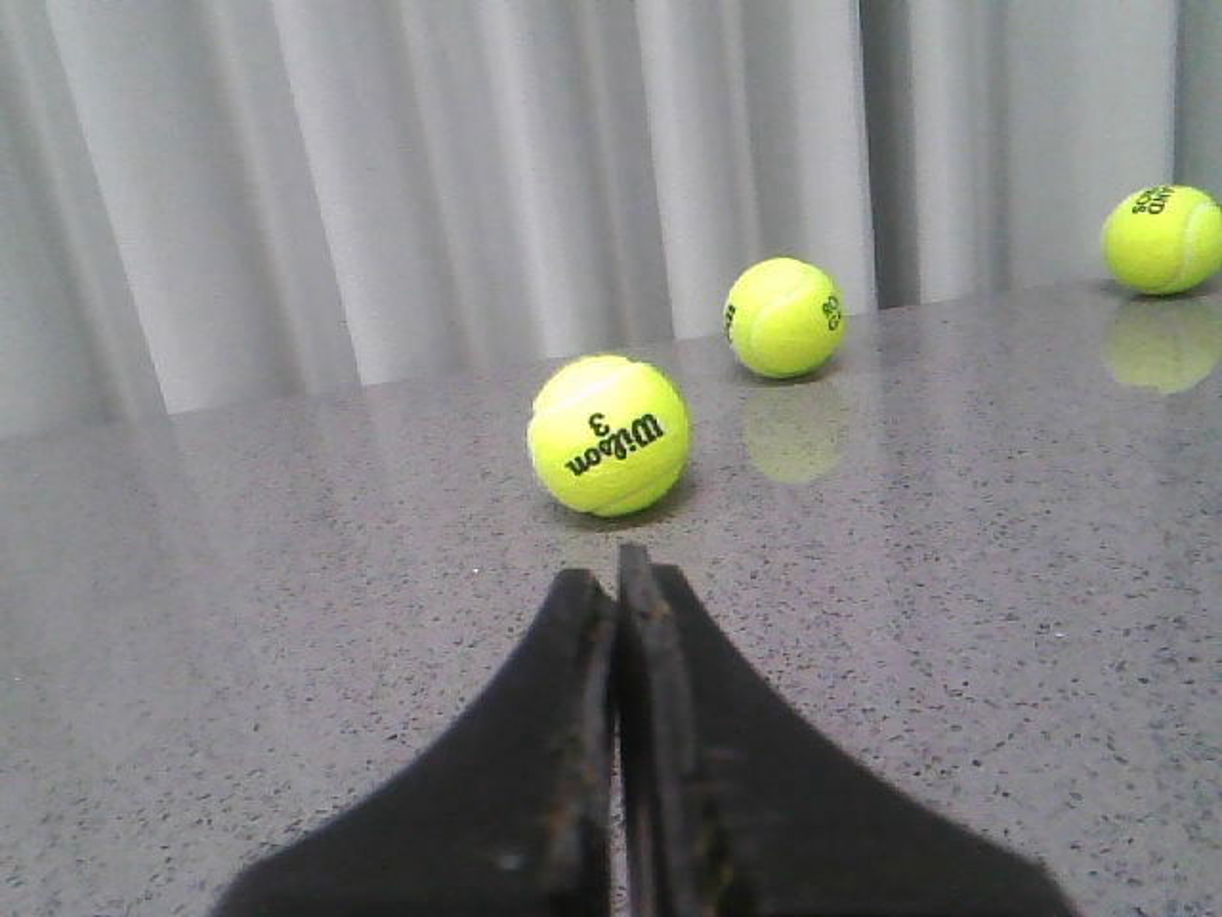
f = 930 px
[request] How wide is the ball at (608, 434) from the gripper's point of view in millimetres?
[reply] 66 mm
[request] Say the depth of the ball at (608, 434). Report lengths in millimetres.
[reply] 366 mm
